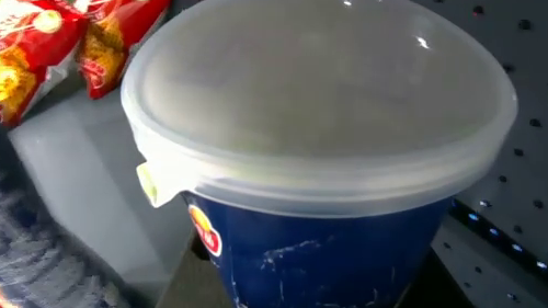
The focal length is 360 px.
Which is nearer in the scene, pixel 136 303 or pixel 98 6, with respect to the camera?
pixel 136 303

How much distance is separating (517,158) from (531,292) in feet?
0.301

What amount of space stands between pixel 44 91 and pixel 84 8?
0.405 feet

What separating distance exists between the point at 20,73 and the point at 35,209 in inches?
14.80

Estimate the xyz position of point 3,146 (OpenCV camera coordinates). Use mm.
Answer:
(-109, -3, 141)

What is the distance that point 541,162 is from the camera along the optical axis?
21.2 centimetres

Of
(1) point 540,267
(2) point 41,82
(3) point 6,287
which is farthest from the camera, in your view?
(2) point 41,82

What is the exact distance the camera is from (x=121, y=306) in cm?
23.3

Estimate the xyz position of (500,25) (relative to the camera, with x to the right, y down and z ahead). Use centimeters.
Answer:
(12.4, -7.0, 20.1)

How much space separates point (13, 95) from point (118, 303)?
1.153 feet

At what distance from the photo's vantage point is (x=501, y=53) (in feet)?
0.677

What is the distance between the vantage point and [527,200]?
226 mm

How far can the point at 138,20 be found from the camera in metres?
0.483

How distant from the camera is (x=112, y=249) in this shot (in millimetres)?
318

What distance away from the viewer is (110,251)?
31.6 centimetres

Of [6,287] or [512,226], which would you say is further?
[512,226]

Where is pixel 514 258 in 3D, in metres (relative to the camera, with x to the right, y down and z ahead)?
(0.161, 0.070, 0.241)

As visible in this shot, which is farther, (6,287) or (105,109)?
(105,109)

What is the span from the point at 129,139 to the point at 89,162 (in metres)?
0.052

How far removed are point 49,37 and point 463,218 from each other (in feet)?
1.618

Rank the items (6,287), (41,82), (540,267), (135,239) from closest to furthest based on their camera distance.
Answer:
(6,287) < (540,267) < (135,239) < (41,82)

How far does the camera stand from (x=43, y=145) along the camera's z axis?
0.420 metres

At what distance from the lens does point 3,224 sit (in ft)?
0.469
